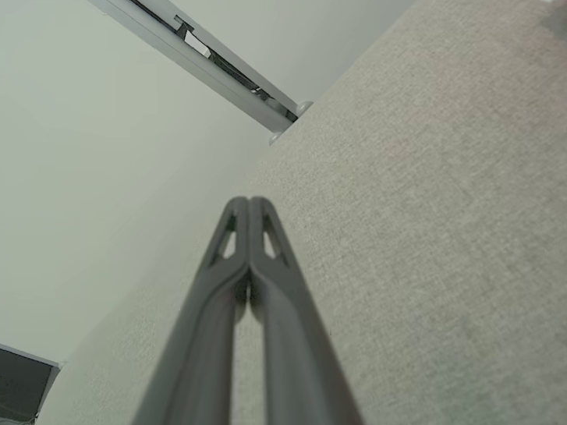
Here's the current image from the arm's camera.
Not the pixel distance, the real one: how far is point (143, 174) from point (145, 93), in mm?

Around 166mm, point to point.

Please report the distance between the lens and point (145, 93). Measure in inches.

24.9in or so.

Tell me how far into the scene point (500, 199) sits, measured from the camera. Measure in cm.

Estimated at 16.9cm.

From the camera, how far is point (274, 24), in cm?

Roughly 59.1cm.

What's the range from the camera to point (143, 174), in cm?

Roughly 72.9cm from the viewpoint.

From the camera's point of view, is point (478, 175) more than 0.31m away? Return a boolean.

false

